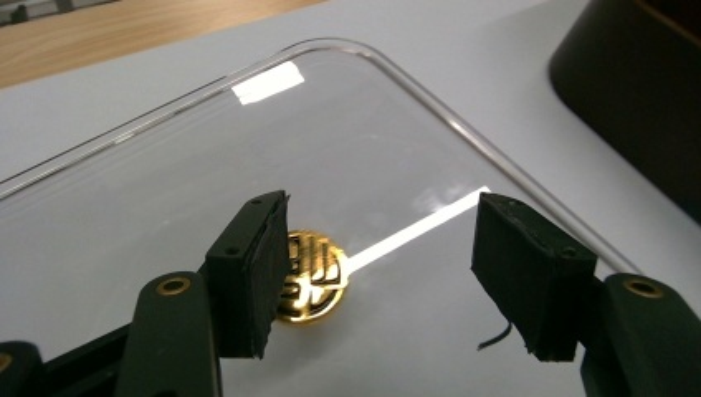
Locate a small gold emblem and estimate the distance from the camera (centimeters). (319, 275), 13.3 cm
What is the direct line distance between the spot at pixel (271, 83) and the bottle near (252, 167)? There isn't a bottle in this view.
